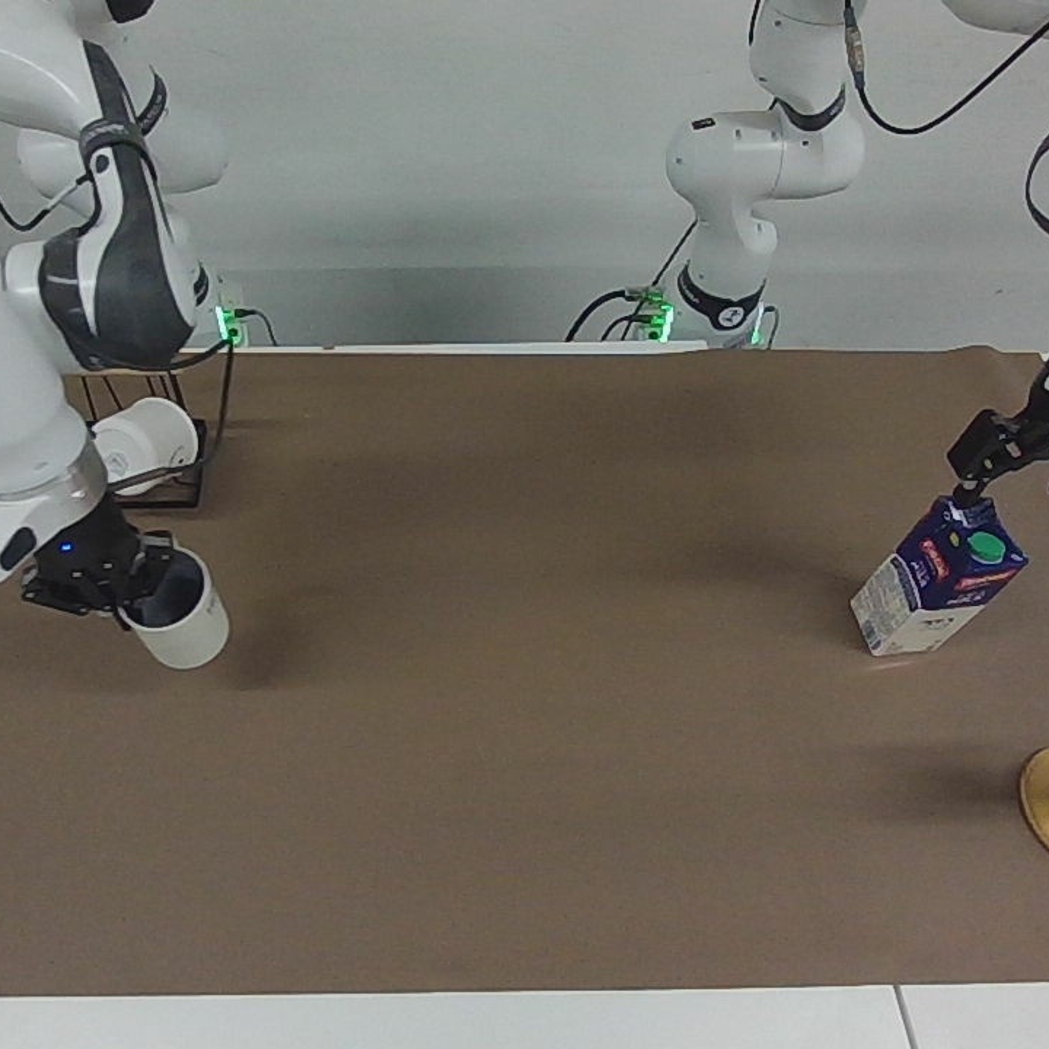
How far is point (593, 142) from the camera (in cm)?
167.6
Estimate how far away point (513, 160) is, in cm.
169.5
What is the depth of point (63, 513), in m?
0.637
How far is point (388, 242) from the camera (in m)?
1.840
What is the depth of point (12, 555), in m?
0.615
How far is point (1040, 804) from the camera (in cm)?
87.7
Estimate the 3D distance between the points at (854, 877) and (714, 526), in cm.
41.3
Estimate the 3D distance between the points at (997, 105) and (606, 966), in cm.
168.9
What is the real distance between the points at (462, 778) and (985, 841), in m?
0.511
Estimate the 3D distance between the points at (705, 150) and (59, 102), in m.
0.769
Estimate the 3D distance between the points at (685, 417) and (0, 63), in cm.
85.6
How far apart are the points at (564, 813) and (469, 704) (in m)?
0.147
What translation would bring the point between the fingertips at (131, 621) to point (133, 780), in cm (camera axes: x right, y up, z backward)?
-2.3, -16.5, -6.9
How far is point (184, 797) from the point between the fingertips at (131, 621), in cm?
19.2
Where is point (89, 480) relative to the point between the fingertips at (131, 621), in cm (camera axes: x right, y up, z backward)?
3.0, 12.1, 17.1
